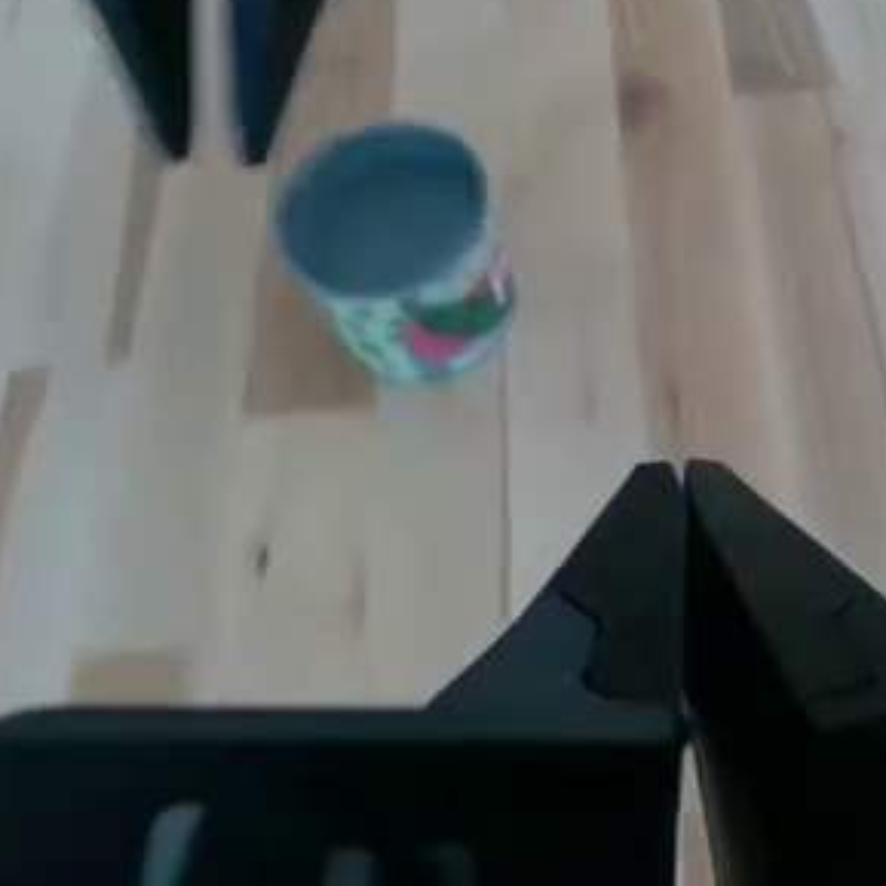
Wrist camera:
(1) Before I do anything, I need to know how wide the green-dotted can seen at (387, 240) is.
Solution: roughly 5.6 cm
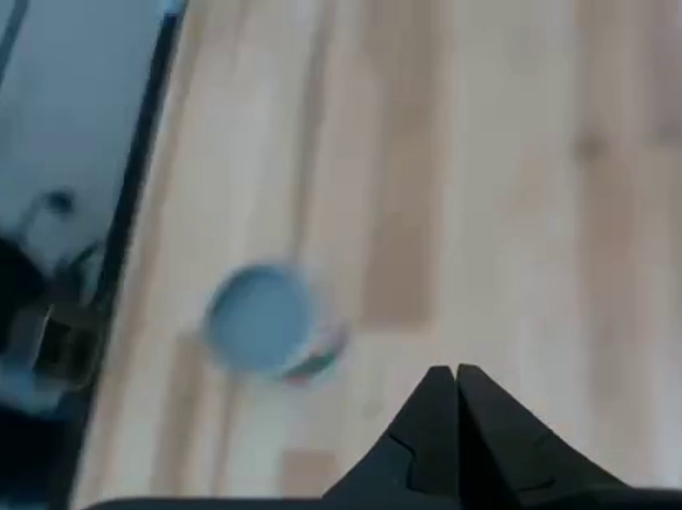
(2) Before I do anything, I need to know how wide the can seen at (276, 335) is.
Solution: roughly 6.3 cm
